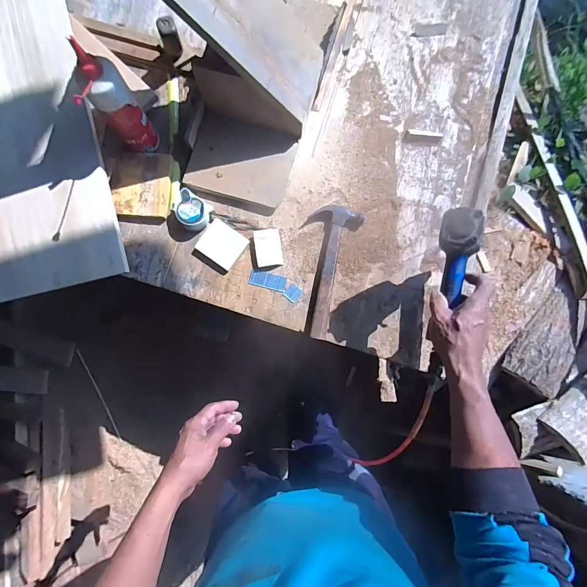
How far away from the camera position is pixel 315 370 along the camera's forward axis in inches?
48.57

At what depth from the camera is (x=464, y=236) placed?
47.0 cm

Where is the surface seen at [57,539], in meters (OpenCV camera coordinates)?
(-0.727, 0.759, 1.047)

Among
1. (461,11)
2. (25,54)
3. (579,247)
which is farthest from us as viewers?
(579,247)

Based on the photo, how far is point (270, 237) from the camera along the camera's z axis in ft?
2.176

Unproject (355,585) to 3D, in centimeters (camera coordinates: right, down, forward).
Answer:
(5.1, 24.2, 28.2)

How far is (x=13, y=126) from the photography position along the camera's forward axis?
24.35 inches

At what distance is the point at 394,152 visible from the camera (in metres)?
0.698

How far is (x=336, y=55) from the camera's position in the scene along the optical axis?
722 mm

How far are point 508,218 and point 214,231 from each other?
788mm

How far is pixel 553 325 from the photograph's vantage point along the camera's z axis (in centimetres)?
83.1

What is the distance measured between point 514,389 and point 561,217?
50.8 cm

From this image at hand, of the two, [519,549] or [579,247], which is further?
[579,247]

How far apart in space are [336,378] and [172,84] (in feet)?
3.220

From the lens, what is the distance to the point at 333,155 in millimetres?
694

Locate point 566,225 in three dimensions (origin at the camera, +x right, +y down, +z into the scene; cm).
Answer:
(74.3, -18.6, 92.4)

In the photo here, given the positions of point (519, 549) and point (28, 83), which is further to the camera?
point (28, 83)

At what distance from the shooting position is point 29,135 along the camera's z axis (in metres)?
0.619

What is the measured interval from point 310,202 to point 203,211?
0.209m

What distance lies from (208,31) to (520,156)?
0.971 meters

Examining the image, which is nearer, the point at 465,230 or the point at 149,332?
the point at 465,230

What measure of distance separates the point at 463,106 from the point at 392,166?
20.7 centimetres

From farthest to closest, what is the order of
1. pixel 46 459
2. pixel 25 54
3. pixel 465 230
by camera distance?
pixel 46 459, pixel 25 54, pixel 465 230
